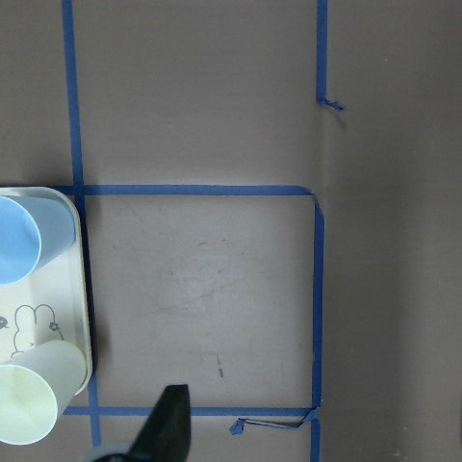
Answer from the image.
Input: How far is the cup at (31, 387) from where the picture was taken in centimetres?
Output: Somewhere near 45.7 centimeters.
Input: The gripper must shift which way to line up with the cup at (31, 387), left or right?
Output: Left, I think.
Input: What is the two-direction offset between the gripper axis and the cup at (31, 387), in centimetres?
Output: Move the gripper 28.7 centimeters left and 13.4 centimeters down.
